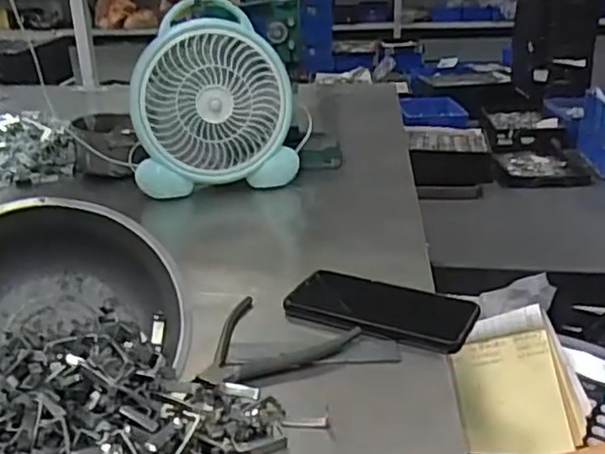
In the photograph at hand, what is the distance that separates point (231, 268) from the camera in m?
0.69

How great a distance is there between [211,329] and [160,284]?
0.12 m

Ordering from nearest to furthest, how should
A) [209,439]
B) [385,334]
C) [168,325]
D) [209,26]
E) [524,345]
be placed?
1. [209,439]
2. [168,325]
3. [385,334]
4. [524,345]
5. [209,26]

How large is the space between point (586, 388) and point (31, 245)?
53.8 centimetres

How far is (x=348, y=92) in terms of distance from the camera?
144.1 cm

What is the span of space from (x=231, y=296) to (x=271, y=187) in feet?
0.99

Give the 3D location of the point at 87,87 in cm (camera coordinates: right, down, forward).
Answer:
(-51.3, -33.2, 156.4)

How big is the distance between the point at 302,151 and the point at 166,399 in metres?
0.59

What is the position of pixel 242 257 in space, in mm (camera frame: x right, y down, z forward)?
(-69, 35, 748)

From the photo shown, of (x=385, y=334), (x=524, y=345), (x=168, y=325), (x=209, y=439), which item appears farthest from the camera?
(x=524, y=345)

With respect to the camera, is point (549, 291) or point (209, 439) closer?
point (209, 439)

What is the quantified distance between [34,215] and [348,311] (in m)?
0.27

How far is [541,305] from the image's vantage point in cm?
74.1

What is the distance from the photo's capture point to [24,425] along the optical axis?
40.2cm

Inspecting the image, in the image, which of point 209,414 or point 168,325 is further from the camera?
point 168,325

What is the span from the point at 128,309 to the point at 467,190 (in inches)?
92.60

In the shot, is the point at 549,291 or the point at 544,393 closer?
the point at 544,393

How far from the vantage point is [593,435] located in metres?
0.62

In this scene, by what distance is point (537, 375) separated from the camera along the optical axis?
2.206 ft

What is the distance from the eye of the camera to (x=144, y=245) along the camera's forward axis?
0.49 metres

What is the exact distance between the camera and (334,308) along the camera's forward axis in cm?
58.0

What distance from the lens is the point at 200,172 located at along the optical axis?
34.89 inches

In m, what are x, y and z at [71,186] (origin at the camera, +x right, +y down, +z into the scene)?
(-0.349, -0.061, 0.986)
